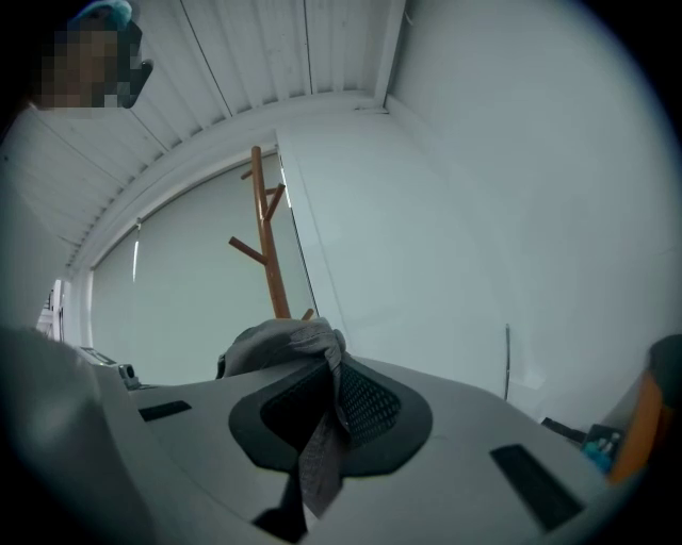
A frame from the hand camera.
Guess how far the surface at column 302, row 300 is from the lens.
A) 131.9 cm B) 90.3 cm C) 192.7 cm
B
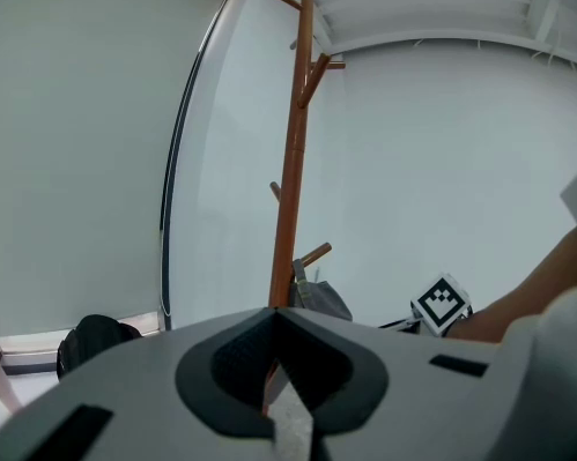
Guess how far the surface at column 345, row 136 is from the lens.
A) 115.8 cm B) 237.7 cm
A
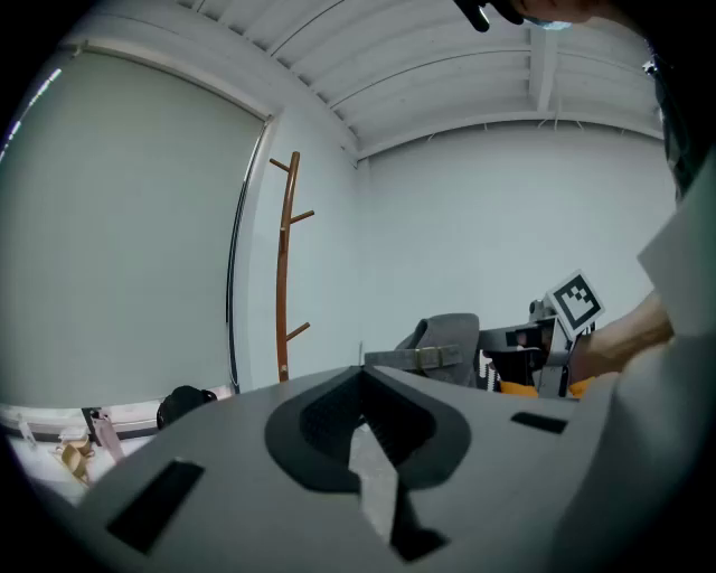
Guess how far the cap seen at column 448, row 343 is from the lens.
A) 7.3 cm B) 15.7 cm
B
